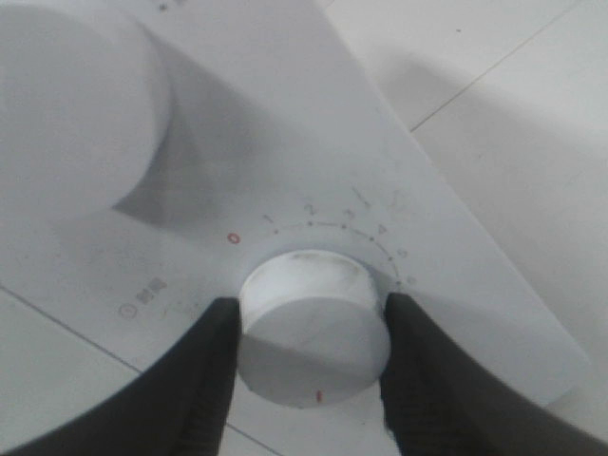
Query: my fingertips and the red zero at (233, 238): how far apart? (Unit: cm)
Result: 3.3
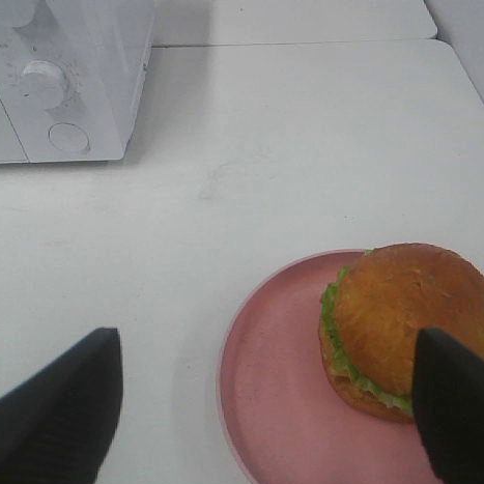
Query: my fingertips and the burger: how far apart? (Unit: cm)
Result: 18.9
